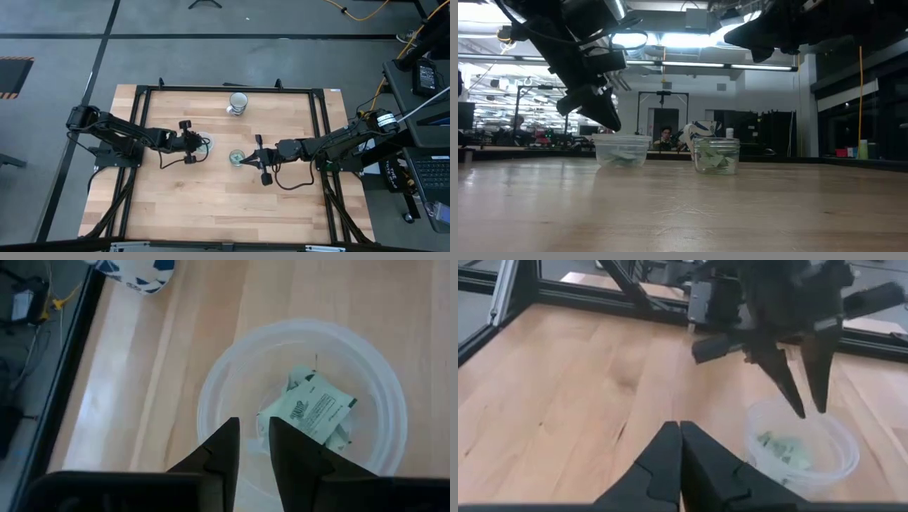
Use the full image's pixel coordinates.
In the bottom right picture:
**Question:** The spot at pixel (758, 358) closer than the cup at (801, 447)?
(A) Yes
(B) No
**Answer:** (A)

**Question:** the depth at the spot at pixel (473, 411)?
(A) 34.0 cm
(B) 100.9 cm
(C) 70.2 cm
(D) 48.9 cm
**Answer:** (A)

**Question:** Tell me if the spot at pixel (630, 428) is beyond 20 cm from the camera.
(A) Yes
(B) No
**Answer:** (A)

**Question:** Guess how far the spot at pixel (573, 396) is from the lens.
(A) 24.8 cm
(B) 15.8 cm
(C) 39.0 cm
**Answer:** (C)

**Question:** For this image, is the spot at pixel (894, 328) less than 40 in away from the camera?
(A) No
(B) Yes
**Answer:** (B)

